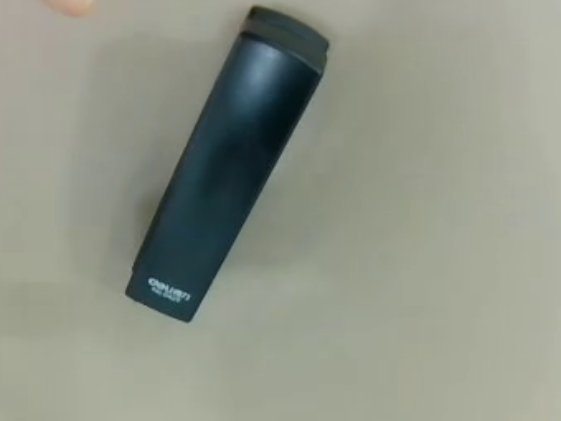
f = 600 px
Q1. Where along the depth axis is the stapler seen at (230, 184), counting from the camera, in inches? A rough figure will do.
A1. about 7 in

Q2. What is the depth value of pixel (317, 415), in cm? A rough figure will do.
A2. about 27 cm

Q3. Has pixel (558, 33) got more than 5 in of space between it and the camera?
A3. yep

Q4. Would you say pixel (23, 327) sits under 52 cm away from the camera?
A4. yep

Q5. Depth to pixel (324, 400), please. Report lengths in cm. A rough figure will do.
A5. about 27 cm

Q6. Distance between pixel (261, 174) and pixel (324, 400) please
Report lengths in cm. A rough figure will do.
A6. about 13 cm

